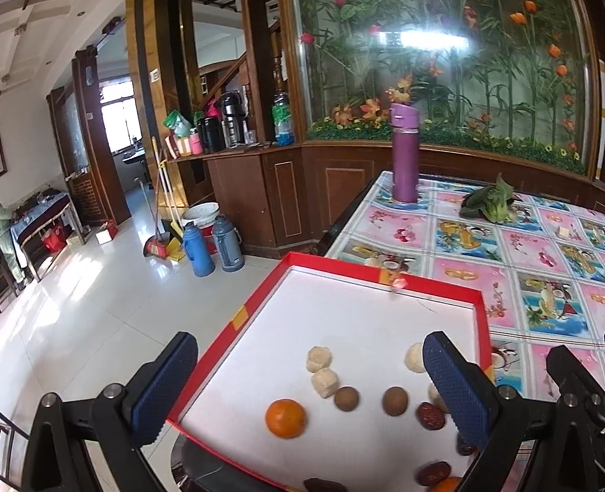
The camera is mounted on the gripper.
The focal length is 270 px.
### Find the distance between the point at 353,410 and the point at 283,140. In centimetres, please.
About 147.0 cm.

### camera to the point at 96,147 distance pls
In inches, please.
About 95.1 in.

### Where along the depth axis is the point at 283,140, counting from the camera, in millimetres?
About 1454 mm.

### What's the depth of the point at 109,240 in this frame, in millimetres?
About 2498 mm.

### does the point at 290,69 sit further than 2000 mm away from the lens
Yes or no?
No.

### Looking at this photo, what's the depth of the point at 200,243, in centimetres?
About 161.1 cm.

